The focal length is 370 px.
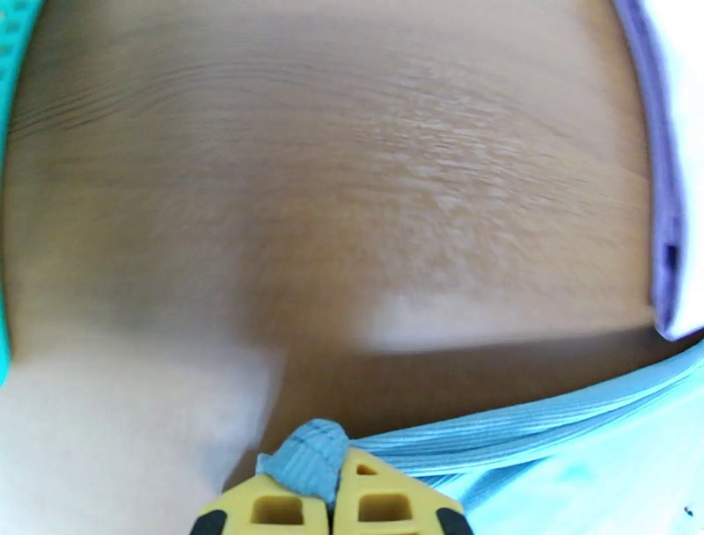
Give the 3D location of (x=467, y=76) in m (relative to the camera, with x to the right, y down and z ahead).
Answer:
(0.041, -0.064, 0.100)

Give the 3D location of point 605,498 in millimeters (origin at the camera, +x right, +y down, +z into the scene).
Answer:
(155, 128, 136)

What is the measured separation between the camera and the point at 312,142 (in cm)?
10.1

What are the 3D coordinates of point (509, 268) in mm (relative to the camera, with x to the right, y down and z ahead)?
(56, -3, 112)

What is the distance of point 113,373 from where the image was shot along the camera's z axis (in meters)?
0.11

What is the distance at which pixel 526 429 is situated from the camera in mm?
107

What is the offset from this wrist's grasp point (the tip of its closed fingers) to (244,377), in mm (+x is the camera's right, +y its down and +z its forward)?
(-32, -16, 23)

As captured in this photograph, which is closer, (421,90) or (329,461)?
(329,461)

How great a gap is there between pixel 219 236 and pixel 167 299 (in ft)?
0.09

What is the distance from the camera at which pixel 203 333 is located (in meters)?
0.11

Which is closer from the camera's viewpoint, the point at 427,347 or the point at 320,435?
the point at 320,435

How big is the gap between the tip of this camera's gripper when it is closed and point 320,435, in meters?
0.01

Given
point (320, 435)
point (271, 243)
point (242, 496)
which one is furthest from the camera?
point (271, 243)

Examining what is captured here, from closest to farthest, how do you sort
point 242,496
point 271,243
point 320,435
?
point 242,496 < point 320,435 < point 271,243

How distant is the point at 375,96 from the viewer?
0.10 metres

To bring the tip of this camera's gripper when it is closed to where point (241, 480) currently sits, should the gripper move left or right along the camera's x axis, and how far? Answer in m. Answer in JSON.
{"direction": "left", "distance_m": 0.039}

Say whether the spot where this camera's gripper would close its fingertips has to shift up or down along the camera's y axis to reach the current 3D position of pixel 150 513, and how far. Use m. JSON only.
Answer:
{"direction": "down", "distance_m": 0.059}

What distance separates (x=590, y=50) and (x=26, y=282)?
9.54 inches

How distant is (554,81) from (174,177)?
0.13 metres

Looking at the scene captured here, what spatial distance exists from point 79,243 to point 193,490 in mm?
103

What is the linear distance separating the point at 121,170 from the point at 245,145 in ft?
0.14

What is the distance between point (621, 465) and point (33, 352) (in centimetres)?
28.8

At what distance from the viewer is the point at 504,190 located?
0.352 feet

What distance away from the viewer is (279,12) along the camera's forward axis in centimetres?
9.2

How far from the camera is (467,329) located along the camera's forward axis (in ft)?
0.38

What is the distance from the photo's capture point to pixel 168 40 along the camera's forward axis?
9.1cm

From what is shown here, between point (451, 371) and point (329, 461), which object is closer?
point (329, 461)
